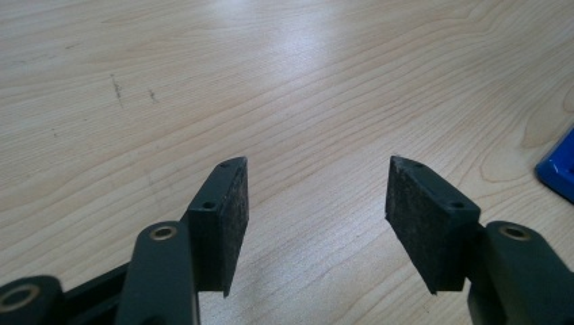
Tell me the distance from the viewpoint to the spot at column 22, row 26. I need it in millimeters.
253 millimetres
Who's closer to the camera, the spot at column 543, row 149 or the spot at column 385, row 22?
the spot at column 543, row 149
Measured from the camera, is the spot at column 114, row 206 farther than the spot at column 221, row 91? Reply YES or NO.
NO
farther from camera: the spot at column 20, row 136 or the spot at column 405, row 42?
the spot at column 405, row 42
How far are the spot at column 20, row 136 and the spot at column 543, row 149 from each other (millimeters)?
329 millimetres
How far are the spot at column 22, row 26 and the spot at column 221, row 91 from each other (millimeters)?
199 millimetres
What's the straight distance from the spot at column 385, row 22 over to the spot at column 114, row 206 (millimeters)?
264 millimetres
